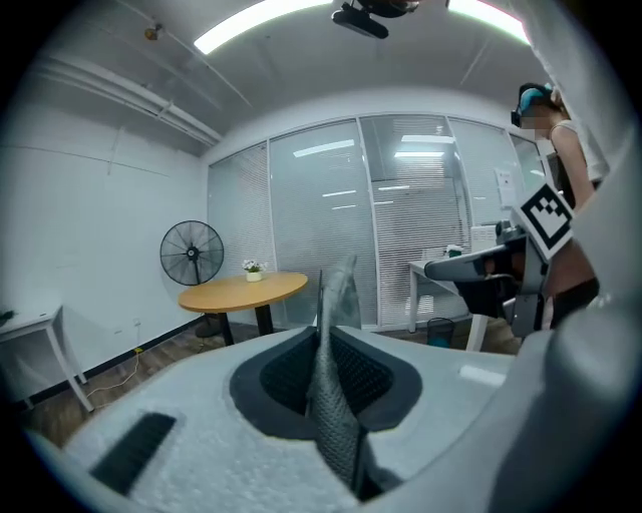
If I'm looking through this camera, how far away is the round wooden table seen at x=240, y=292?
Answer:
89 cm
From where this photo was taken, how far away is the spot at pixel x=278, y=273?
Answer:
152 cm
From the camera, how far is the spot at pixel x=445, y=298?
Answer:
130 cm
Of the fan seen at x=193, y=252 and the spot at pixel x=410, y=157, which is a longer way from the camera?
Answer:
the fan seen at x=193, y=252
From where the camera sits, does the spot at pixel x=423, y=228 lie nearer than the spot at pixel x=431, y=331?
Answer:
no
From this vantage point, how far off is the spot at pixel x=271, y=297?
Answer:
77 cm
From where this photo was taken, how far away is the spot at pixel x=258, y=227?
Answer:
170 cm
